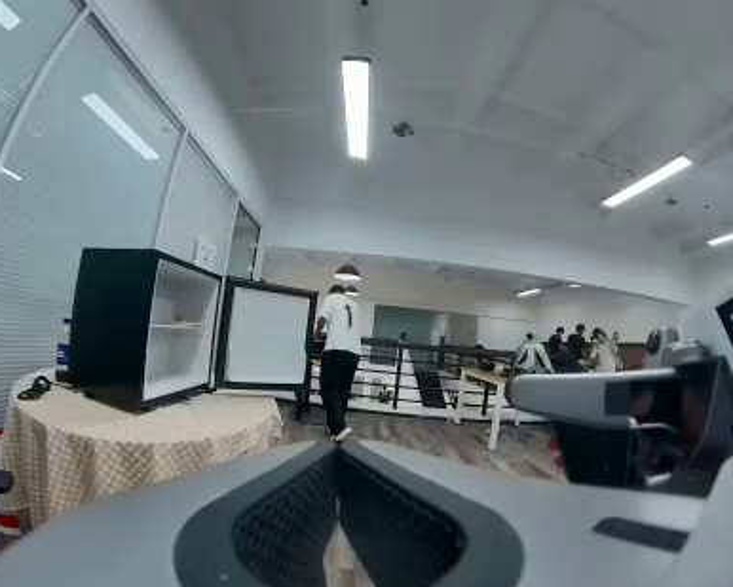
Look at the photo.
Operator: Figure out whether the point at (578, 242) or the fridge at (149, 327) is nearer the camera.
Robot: fridge at (149, 327)
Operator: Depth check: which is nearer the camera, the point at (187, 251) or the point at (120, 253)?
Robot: point at (120, 253)
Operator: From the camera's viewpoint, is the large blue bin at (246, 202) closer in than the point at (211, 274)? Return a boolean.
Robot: large blue bin not found
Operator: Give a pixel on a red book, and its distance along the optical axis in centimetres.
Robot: not found
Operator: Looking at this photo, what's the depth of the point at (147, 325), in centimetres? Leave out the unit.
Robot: 65.7
